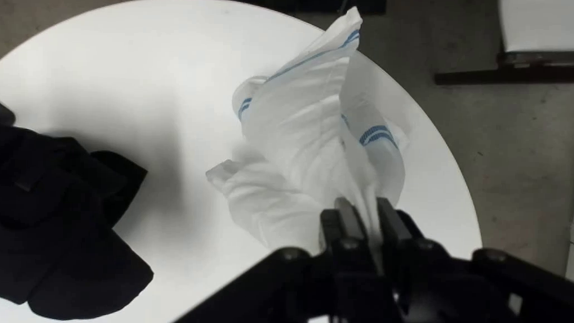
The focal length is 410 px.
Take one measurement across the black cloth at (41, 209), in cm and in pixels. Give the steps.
Actual size: about 16.3 cm
Opposite edges: (41, 135), (41, 314)
Apparent size = 314 - 135 = 179 px
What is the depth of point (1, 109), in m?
0.573
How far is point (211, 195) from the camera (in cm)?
60.5
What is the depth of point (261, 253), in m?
0.614
